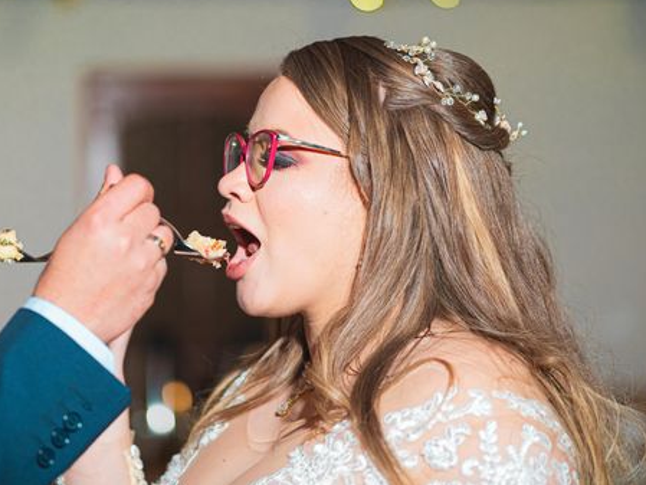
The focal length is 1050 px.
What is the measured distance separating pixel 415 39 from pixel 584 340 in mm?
3751

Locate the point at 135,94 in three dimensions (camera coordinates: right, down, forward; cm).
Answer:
(-107, -85, 598)

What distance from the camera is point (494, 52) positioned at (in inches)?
232

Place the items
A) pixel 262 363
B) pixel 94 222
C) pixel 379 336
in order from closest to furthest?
pixel 94 222 < pixel 379 336 < pixel 262 363

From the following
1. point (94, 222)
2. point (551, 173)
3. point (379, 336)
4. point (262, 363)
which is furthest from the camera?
point (551, 173)

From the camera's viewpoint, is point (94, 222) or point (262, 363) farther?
point (262, 363)

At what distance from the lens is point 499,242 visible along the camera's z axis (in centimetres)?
216

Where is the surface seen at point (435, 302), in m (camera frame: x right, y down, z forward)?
(0.22, 0.12, 2.10)

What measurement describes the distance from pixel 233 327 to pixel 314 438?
15.6 feet

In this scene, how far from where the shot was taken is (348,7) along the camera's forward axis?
5.92m

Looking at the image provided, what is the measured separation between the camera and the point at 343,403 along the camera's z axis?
1972mm

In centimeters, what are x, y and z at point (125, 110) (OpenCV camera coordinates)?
(-114, -76, 603)

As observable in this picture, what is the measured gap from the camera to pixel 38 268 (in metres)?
5.84

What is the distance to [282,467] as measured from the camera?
1947mm

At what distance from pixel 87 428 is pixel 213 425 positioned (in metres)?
0.88

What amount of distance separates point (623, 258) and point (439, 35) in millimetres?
1623

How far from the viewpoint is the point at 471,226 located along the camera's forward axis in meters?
2.11

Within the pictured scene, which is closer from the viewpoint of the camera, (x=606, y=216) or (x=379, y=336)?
(x=379, y=336)

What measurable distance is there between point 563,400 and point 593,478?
15 cm

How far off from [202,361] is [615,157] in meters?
2.71

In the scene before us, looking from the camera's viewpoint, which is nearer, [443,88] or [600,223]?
[443,88]

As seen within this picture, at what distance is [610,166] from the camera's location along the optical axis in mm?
5931

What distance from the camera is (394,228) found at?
2083 millimetres
